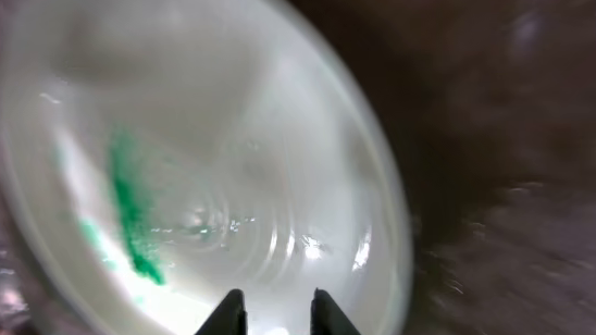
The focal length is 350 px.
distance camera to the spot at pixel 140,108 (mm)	138
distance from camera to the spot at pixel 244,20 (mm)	110
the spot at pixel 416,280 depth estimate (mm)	119
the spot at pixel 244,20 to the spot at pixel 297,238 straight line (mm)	77
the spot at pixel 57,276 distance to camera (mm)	216
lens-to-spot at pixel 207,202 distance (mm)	141
